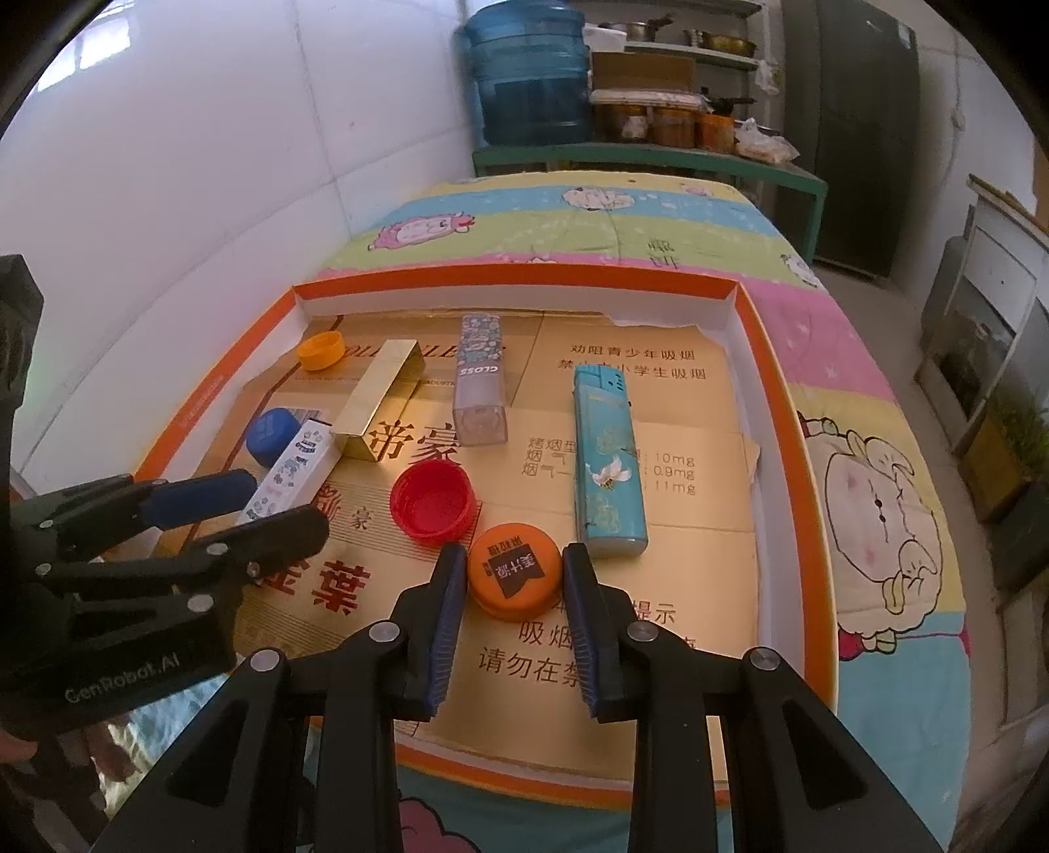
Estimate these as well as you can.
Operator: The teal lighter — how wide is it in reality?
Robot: about 2.2 cm
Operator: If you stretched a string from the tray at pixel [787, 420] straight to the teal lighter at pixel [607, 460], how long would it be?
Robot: about 7.1 cm
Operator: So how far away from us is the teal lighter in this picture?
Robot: about 14.1 cm
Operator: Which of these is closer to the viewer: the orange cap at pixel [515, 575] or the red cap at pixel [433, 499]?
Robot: the orange cap
